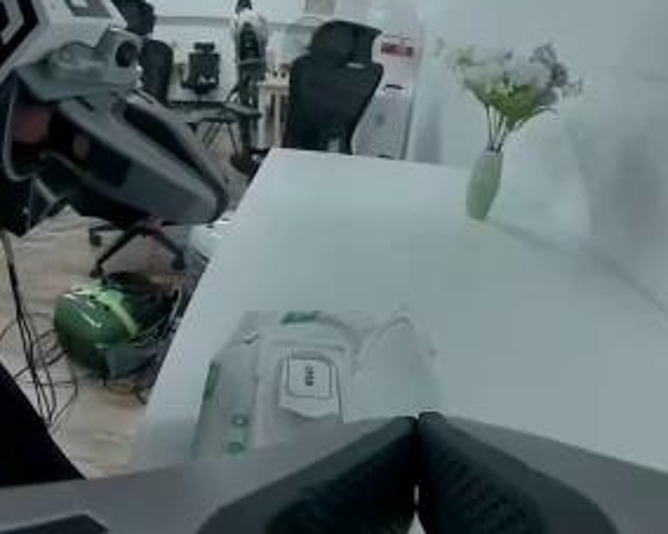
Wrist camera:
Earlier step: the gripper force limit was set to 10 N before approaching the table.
Report the point-to-point distance between the surface at (356,88) and the lid @ (297,384). (in mm) Tell me briefly. -> Just about 1755 millimeters.
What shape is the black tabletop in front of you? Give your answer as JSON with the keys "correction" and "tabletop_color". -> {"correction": "The tabletop is not black.", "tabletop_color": "white"}
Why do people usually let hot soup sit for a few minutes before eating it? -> They let it cool so that it doesn't burn their mouth.
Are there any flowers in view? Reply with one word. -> Yes
I'd like to know which is nearer the camera: the surface at (123,205) or the surface at (624,27). Tell me briefly. -> The surface at (123,205) is nearer the lens.
Which one is farther, camera-wise: the surface at (356,88) or the lid @ (297,384)? Tell me briefly. -> Farther: the surface at (356,88)
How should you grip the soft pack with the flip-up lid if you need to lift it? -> Grip it gently by its sides, without squeezing hard or pulling on the lid.
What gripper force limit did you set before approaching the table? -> 10 N
